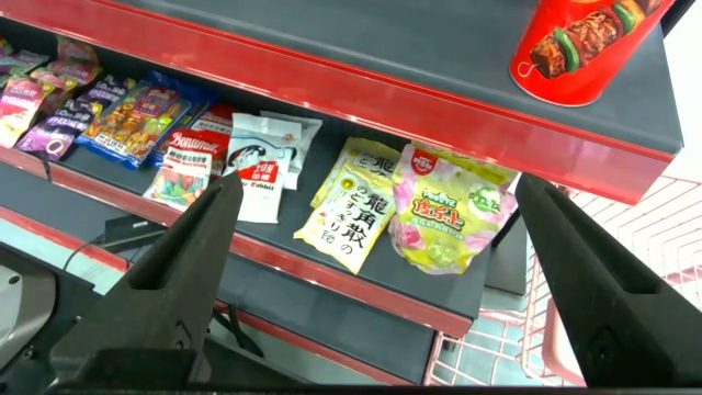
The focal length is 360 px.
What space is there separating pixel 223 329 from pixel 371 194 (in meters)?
0.67

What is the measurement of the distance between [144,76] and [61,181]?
0.30 m

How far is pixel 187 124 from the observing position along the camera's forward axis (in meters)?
0.76

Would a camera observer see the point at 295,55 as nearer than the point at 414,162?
Yes

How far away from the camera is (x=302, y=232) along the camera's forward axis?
2.099 feet

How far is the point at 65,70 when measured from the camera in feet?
2.79

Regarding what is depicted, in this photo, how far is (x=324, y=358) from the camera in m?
1.01

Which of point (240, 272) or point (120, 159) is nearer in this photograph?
point (120, 159)

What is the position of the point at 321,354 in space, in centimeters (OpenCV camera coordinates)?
(-8.0, 43.7, 100.2)

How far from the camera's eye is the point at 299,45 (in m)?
0.27

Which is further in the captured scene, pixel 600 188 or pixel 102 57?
pixel 102 57

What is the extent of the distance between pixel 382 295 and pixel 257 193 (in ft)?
0.96

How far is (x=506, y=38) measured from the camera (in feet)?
0.93

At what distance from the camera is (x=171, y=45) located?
29.2cm

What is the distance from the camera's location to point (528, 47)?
9.24 inches

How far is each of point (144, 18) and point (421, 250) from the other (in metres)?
0.47

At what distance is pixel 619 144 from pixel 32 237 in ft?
5.49

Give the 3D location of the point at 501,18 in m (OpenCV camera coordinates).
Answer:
(0.128, -0.154, 0.303)

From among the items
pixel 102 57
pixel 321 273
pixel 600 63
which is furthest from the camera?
pixel 102 57

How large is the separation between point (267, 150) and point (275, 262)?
0.703ft

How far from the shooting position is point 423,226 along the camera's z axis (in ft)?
1.83

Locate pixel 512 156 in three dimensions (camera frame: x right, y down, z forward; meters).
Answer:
(0.115, -0.030, 0.254)

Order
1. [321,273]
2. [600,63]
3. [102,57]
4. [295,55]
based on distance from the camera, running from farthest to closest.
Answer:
[102,57] > [321,273] > [295,55] > [600,63]
